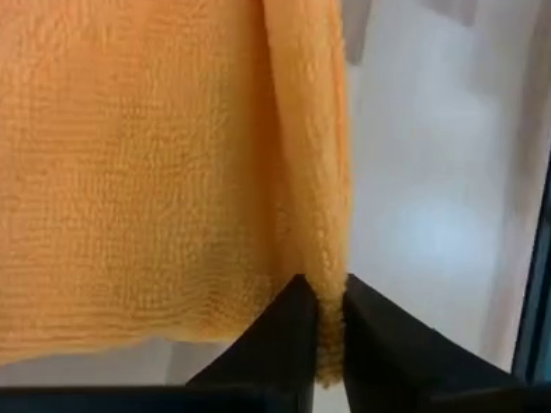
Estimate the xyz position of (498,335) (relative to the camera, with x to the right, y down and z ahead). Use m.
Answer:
(0.091, 0.053, 0.183)

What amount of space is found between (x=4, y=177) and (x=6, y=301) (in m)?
0.028

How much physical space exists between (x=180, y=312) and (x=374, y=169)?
7.5cm

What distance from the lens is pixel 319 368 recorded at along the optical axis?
3.68 inches

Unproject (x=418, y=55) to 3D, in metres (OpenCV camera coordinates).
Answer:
(0.047, -0.050, 0.151)

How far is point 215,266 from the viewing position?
0.121 metres

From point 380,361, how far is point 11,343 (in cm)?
8.3

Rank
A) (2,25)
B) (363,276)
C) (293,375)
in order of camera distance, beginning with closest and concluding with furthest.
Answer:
1. (293,375)
2. (2,25)
3. (363,276)

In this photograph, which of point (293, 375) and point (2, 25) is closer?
point (293, 375)

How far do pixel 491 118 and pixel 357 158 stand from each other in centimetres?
6.3

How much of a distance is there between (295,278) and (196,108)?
0.051 meters

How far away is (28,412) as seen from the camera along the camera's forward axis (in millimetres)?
35

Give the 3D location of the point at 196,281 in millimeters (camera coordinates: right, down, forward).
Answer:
(-21, 20, 119)

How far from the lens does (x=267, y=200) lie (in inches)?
4.88

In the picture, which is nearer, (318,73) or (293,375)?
(293,375)

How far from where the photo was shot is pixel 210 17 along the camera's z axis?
119 mm

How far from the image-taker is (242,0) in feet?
0.397

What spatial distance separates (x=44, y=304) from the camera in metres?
0.105

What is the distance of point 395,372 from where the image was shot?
0.063m

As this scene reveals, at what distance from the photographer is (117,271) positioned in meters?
0.112

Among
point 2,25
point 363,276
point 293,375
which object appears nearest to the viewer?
point 293,375

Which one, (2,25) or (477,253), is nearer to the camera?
(2,25)

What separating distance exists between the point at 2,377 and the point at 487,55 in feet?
0.592
